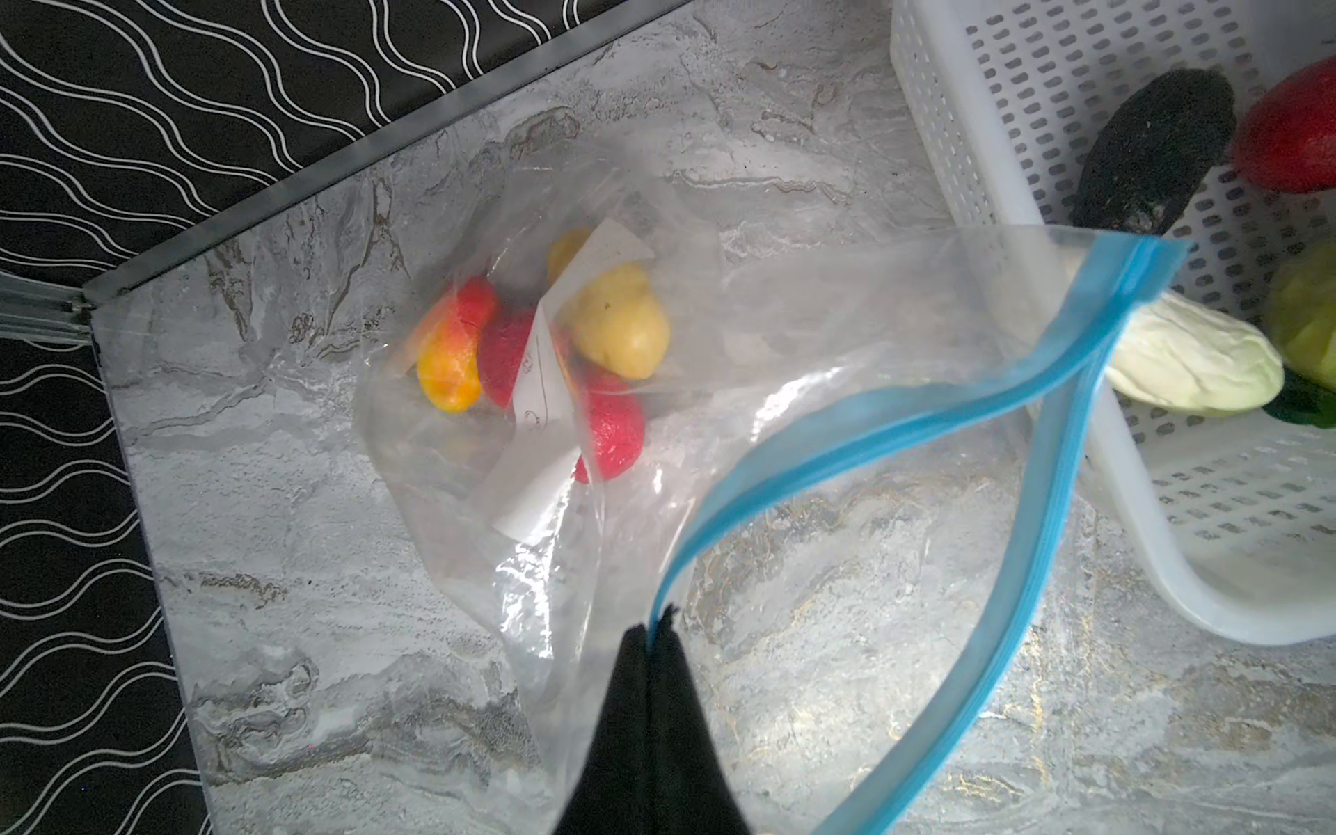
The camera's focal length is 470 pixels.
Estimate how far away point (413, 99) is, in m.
0.359
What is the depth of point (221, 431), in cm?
34.9
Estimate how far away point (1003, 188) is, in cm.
18.7
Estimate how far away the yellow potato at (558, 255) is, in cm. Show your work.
Physical size ~ 3.6 cm
Edge pixels: (547, 271), (580, 228)
Size in the image = sqrt((580 - 547)**2 + (271 - 228)**2) = 54 px
Distance from the camera = focal length * physical size / size in the image = 470 * 3.6 / 54 = 31.3 cm
